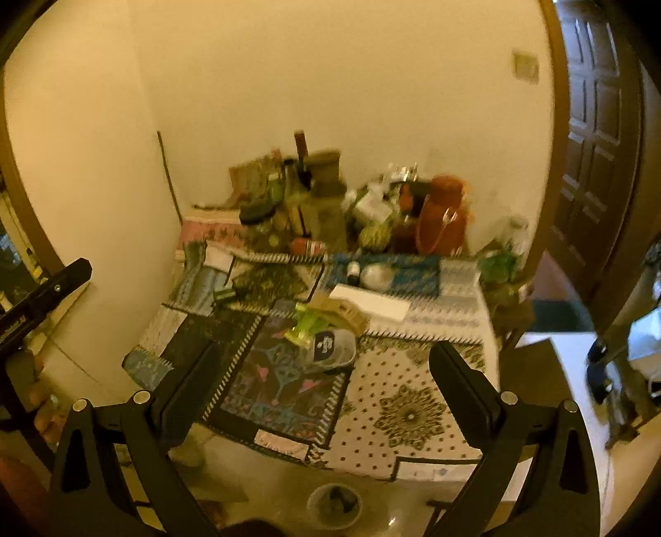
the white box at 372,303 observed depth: 47.2 cm
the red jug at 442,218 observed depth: 43.8 cm
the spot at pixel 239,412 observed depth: 35.9 cm
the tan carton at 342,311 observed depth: 43.7 cm
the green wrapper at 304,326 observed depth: 44.8 cm
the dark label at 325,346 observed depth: 37.6 cm
